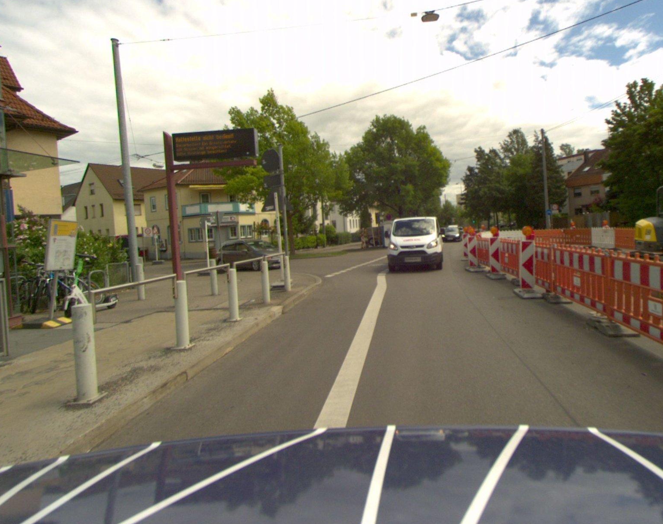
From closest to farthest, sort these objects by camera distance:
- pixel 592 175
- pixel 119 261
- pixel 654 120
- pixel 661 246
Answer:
pixel 661 246 < pixel 119 261 < pixel 654 120 < pixel 592 175

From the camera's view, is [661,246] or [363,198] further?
[363,198]

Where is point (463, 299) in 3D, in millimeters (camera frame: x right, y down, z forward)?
(3040, 857, 8561)

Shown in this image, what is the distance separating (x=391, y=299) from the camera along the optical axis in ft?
30.5

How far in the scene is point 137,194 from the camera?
4884cm

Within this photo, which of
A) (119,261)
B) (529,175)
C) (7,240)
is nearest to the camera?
(7,240)

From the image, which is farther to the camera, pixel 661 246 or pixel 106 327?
pixel 661 246

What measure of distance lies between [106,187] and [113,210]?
307 cm

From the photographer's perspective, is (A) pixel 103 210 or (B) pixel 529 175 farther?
(B) pixel 529 175

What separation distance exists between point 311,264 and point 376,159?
15.7 m

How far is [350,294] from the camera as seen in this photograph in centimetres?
1032

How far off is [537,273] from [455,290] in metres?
2.29

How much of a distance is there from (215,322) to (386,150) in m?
25.7

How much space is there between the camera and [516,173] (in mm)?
55014

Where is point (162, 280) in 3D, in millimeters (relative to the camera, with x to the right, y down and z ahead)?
(-7849, 795, 20553)

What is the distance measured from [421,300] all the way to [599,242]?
15.3 meters

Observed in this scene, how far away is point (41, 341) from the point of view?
691 cm

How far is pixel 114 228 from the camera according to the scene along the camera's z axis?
4757cm

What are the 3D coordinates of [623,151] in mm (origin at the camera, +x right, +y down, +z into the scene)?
(22520, -8387, 26473)

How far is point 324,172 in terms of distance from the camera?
26.5 m

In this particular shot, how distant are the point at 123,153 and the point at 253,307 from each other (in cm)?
900

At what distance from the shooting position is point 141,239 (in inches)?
1741

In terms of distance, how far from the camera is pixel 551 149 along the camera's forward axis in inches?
1902
